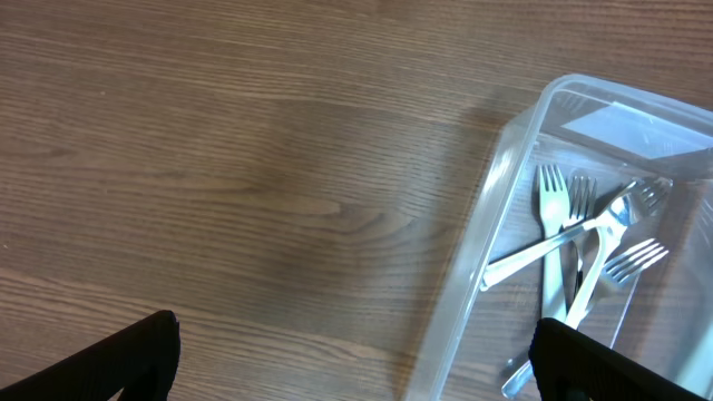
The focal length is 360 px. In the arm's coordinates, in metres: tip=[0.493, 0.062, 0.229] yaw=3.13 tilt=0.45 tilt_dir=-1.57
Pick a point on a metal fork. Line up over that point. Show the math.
Metal fork: pixel (644, 254)
Spot straight below the gripper: (358, 238)
Gap right in the picture ≈ 0.259 m
Gap up in the picture ≈ -0.012 m
Picture right, in the arm's axes = (cos(yaw), sin(yaw)) = (cos(3.13), sin(3.13)) = (-1.000, 0.012)
Picture up, in the arm's axes = (-sin(yaw), cos(yaw)) = (-0.012, -1.000)
Move = gap right · picture right + gap up · picture up = 0.259 · (-1.000, 0.012) + (-0.012) · (-0.012, -1.000) = (-0.259, 0.015) m
New position = tip + move = (0.493, 0.062) + (-0.259, 0.015) = (0.234, 0.077) m
Length of the move = √((-0.259)² + 0.015²) = 0.259 m
Lined up before the move (within 0.02 m)? 0.259 ≥ 0.02, so no
